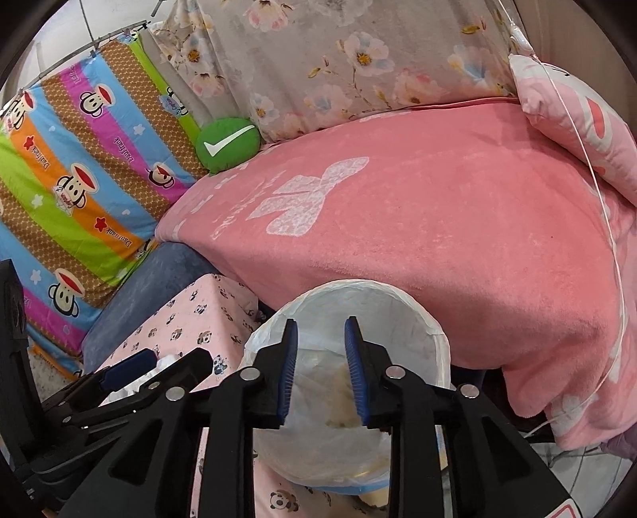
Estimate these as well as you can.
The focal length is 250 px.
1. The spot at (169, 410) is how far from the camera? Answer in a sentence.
That's 5.6 centimetres.
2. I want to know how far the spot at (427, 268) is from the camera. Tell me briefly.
Approximately 25.7 centimetres.
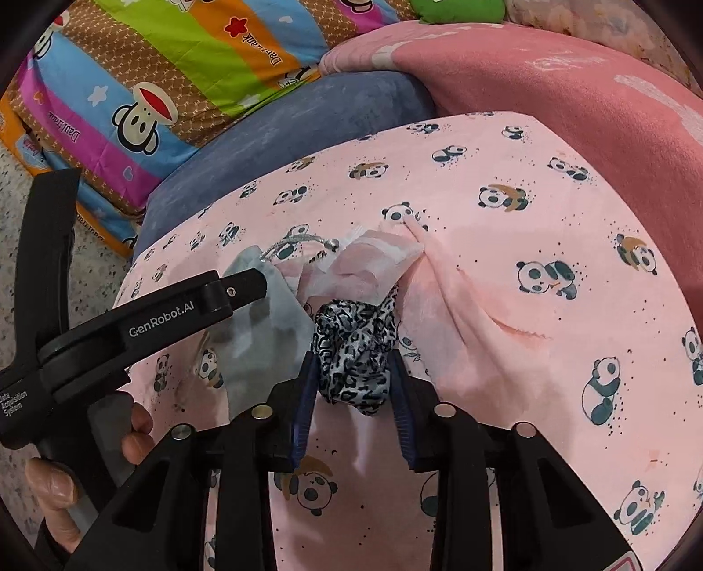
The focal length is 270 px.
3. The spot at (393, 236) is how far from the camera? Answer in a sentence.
That's 14.1 centimetres.
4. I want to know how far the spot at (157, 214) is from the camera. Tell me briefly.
Approximately 43.1 centimetres.
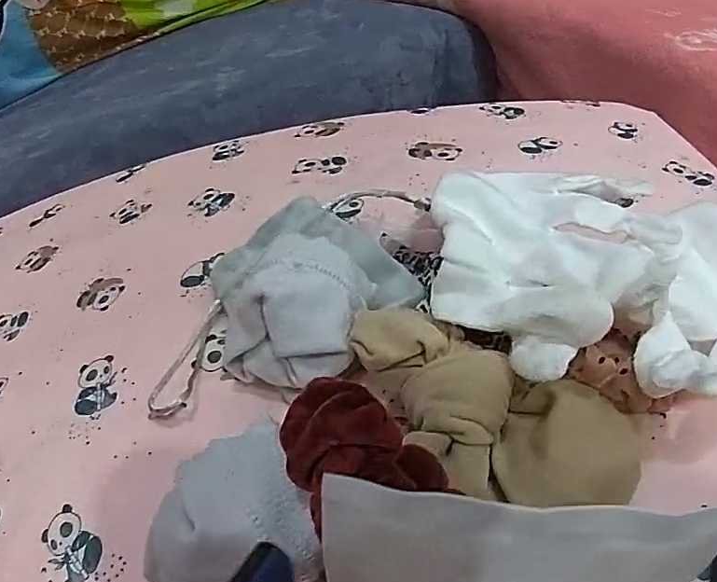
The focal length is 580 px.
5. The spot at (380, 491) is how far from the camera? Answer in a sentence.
That's 7.6 centimetres.
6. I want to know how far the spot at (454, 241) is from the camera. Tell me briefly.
Approximately 20.9 centimetres.
